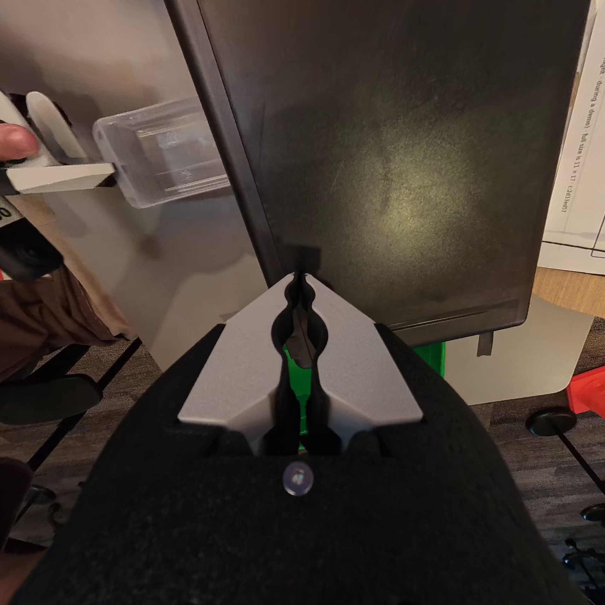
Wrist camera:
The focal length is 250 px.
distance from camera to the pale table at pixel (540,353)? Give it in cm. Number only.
45.6

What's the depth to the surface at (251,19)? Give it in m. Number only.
0.100

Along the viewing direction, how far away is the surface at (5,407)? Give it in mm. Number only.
453

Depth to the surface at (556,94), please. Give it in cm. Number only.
11.3

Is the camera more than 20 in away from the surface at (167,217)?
No.

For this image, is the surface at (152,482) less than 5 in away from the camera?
Yes.

